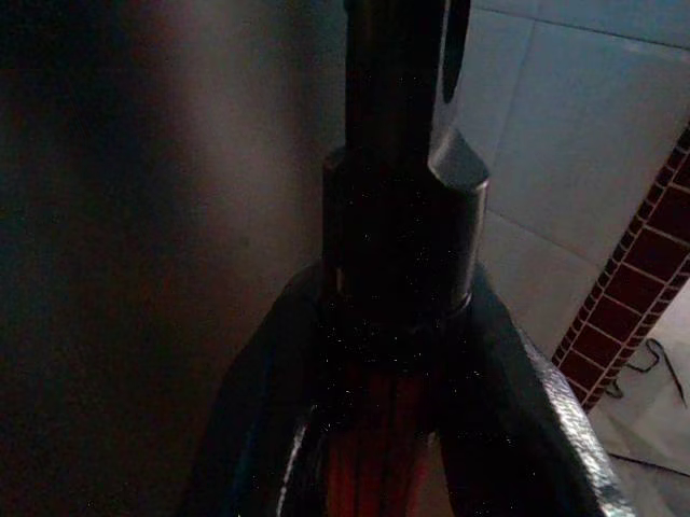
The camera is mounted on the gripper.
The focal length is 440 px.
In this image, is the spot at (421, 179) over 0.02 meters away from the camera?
Yes
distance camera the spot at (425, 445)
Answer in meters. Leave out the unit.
0.079
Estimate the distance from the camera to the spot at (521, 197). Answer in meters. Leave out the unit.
0.567
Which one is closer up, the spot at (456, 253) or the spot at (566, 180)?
spot at (456, 253)
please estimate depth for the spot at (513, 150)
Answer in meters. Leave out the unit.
0.550
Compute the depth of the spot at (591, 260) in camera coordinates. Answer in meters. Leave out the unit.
0.526
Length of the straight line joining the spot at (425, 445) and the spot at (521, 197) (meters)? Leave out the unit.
0.544
